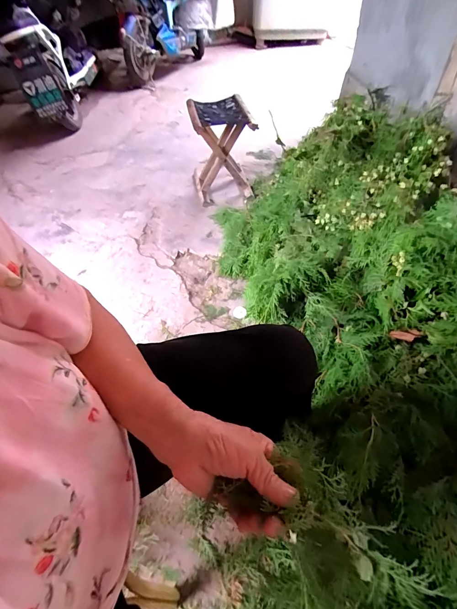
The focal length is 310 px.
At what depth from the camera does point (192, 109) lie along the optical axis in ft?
4.016

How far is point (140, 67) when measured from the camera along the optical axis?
2.180 m

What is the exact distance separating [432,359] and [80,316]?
0.697 m

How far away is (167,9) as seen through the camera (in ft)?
7.058

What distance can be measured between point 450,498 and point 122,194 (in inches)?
57.39

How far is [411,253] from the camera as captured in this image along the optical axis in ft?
2.193

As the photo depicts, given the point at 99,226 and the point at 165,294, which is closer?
the point at 165,294

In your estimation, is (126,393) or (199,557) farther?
(199,557)

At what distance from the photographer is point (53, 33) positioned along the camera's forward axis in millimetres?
1675

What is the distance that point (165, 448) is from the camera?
11.25 inches

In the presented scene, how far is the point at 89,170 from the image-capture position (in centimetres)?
153.7

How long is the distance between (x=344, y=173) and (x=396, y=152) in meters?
0.145

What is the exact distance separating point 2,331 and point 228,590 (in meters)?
0.627

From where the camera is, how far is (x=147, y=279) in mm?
1082

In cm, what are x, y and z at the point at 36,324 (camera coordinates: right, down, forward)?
(-15.6, 1.7, 25.5)

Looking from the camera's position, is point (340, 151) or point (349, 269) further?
point (340, 151)

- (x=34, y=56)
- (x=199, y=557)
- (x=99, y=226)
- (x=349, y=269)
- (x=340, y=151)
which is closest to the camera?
(x=199, y=557)

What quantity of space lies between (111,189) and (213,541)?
1378 millimetres

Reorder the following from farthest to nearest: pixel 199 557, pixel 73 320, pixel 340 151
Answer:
pixel 340 151 > pixel 199 557 > pixel 73 320

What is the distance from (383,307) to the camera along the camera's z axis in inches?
29.04

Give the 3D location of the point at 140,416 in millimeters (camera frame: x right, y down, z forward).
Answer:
(-82, 105, 295)

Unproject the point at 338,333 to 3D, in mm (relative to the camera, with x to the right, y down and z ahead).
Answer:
(267, 69, 762)

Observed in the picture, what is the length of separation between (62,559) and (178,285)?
87.4cm
